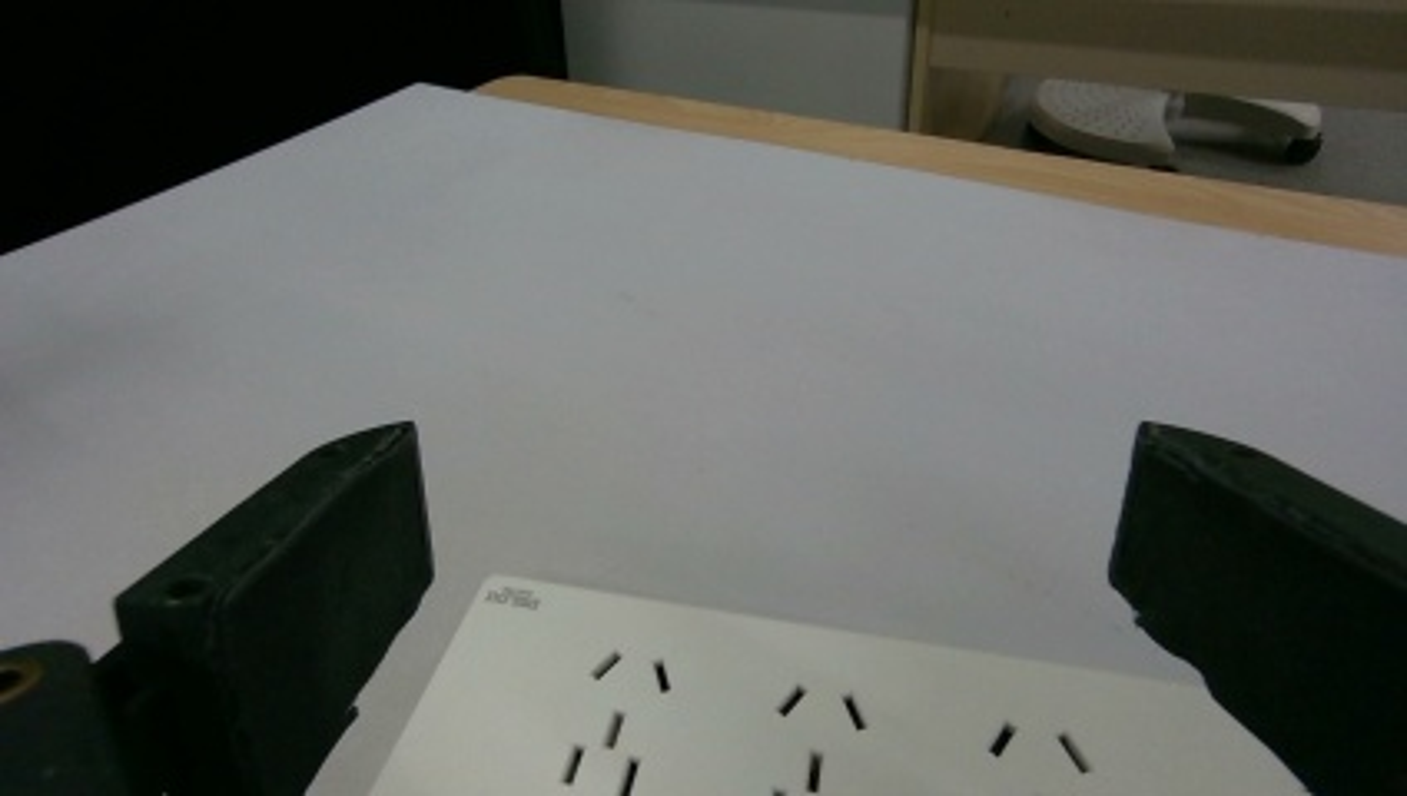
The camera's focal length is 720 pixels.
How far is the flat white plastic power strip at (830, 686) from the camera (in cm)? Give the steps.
Actual span ≈ 16.9 cm
Opposite edges: (429, 686), (1186, 686)
Span in pixels = 1186 - 429 = 757 px
Depth = focal length · actual span / span in pixels = 720 · 16.9 / 757 = 16.1 cm
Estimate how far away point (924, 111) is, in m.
1.430
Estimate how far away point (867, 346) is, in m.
0.289
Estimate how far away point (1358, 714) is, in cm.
6.3
